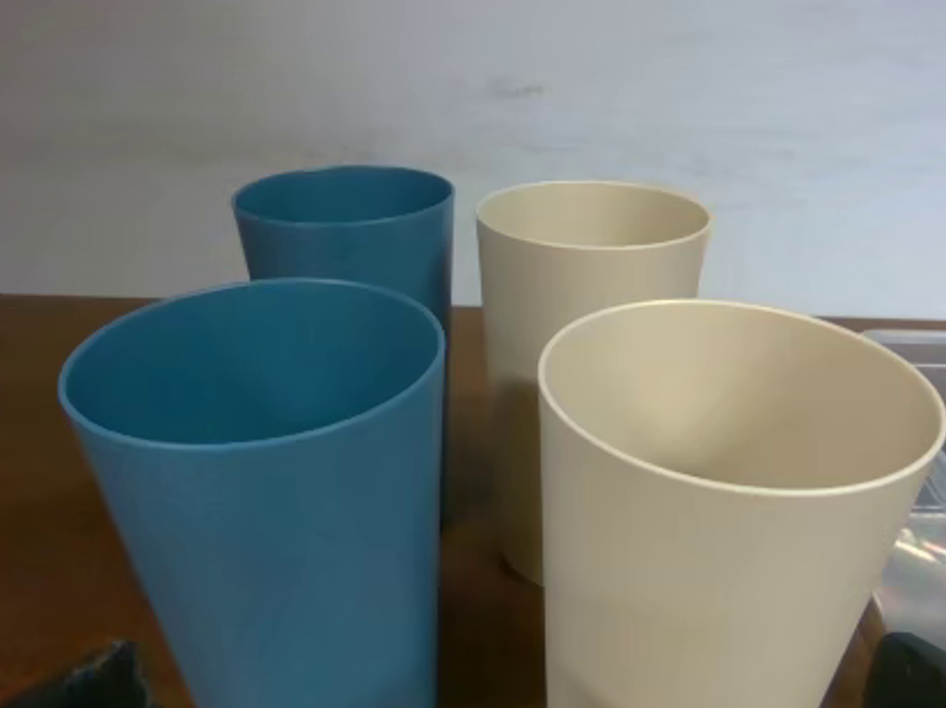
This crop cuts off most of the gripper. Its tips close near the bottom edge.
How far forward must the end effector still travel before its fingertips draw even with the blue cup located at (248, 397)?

~0.137 m.

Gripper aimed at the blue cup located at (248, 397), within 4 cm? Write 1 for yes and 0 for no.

0

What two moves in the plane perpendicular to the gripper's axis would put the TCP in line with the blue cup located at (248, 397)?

Left 0.082 m, down 0.024 m.

